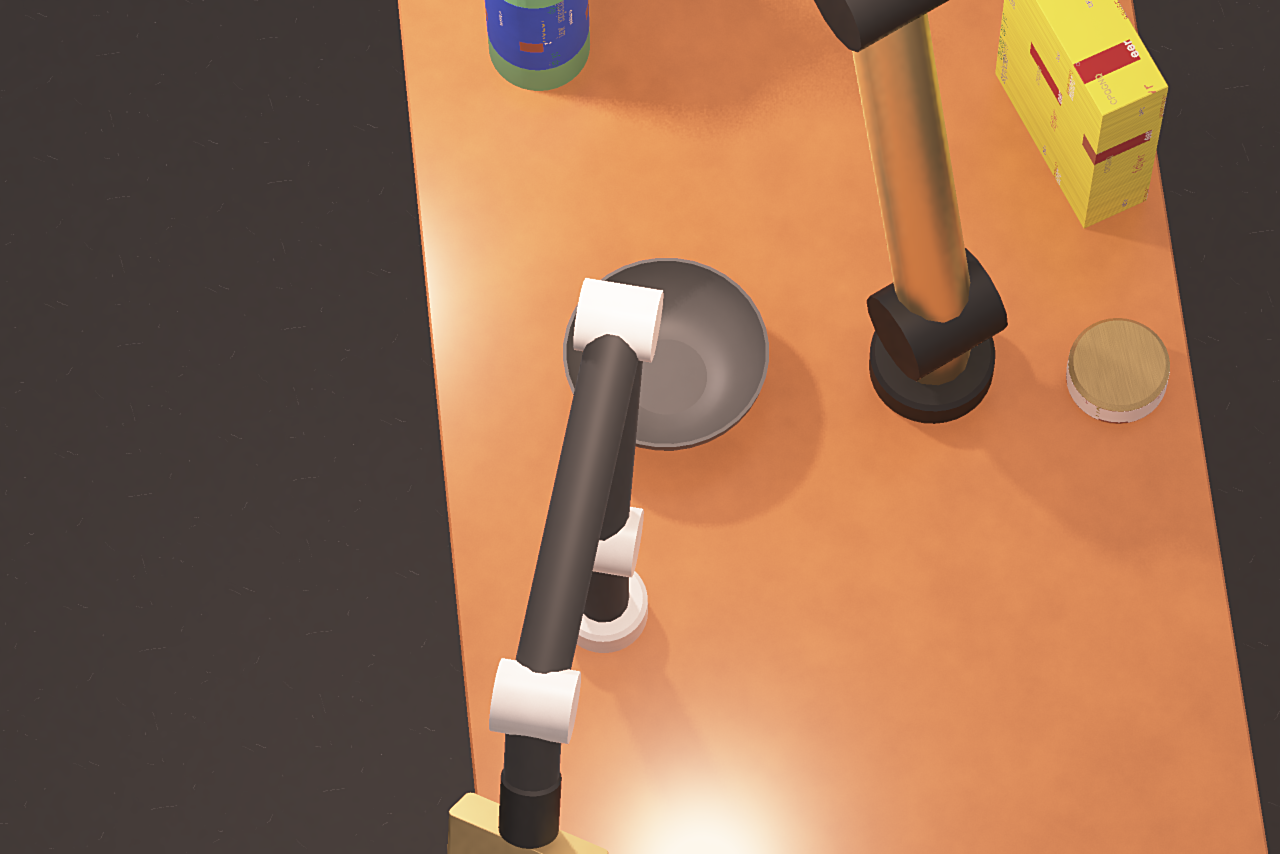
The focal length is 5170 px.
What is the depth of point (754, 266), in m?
4.384
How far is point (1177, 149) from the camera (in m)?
5.463
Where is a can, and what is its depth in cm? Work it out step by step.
Pixel: (1117, 370)
Edges: (1106, 422), (1129, 319)
Size in pixels = √((1129 - 1106)² + (422 - 319)²) = 106 px
True size ≈ 9.0 cm
Depth = focal length · true size / size in pixels = 5170 · 9.0 / 106 = 439.0 cm
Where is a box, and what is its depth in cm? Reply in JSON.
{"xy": [1084, 98], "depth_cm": 422.1}
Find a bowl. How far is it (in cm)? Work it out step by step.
Pixel: (691, 354)
Edges: (673, 258), (712, 439)
Size in pixels = √((712 - 673)² + (439 - 258)²) = 185 px
True size ≈ 15.8 cm
Depth = focal length · true size / size in pixels = 5170 · 15.8 / 185 = 441.5 cm
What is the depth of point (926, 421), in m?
4.320
